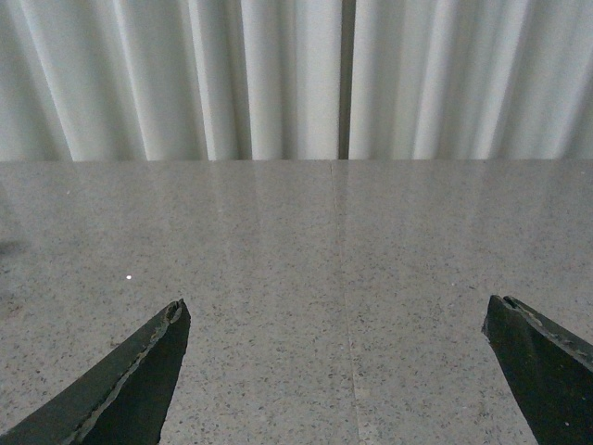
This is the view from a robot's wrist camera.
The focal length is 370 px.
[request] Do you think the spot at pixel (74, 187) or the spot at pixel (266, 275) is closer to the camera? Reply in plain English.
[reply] The spot at pixel (266, 275) is closest.
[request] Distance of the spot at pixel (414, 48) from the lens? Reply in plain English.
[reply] Depth: 60.4 cm.
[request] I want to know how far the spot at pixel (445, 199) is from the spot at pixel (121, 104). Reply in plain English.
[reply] Estimated: 59.1 cm.
